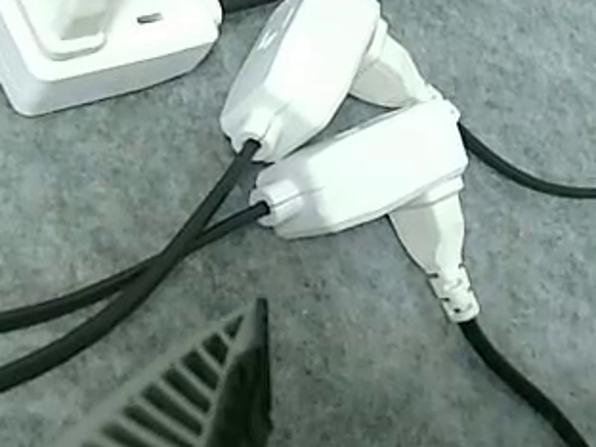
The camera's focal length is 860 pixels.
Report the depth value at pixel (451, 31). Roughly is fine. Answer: Around 28 centimetres.
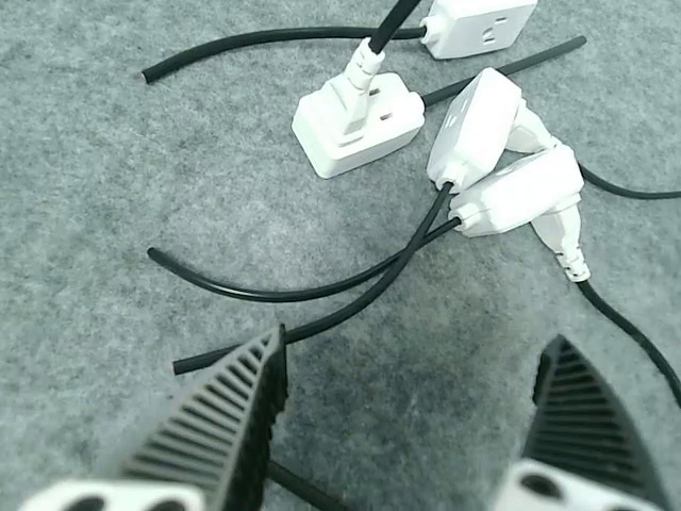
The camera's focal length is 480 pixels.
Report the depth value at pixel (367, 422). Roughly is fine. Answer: Around 18 centimetres.
